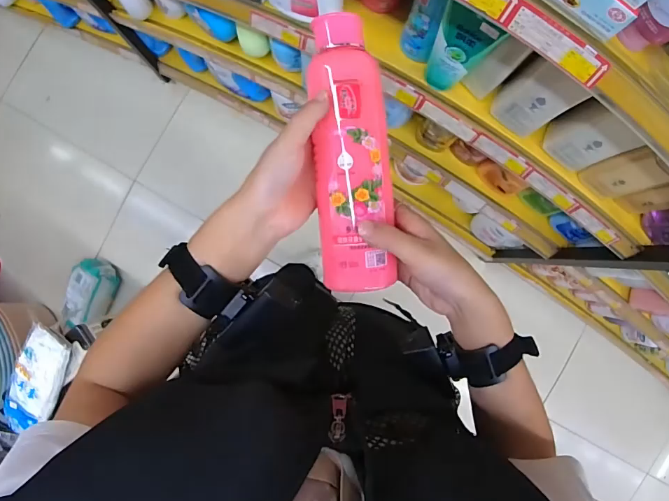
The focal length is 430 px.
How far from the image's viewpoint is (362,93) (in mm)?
312

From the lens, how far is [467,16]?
0.392 m

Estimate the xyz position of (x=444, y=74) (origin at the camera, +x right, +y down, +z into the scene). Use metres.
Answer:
(0.141, -0.223, 0.501)

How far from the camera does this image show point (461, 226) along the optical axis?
1.165m

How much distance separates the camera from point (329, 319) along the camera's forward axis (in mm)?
422

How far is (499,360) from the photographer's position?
1.048 feet

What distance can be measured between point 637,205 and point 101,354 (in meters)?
0.659

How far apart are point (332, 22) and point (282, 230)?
17.3 centimetres

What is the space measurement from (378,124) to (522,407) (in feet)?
0.844

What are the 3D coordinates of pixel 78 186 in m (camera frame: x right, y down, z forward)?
(-0.860, -0.225, 1.262)

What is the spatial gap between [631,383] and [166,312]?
5.240 feet

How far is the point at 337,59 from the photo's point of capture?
0.313 m

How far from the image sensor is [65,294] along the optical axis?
1.177 meters

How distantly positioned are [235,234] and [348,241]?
82 mm

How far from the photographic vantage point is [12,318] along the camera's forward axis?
1156 millimetres

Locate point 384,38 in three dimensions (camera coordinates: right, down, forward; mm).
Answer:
(71, -289, 535)

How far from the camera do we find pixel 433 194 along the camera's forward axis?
113.4 cm
